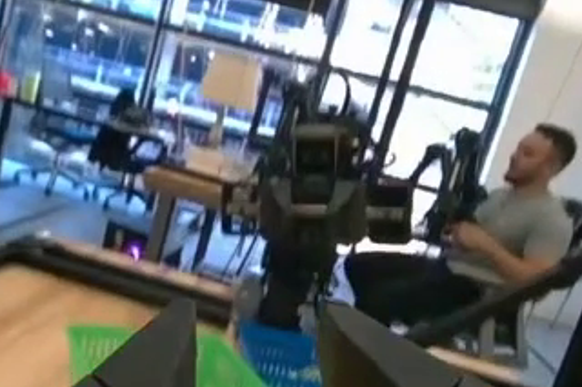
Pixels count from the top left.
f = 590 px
<question>In the wrist camera image, does the gripper need to move up or down to point straight at the green slotted plastic bin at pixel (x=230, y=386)? Reply in plain English.</question>
<answer>I'd say down.</answer>
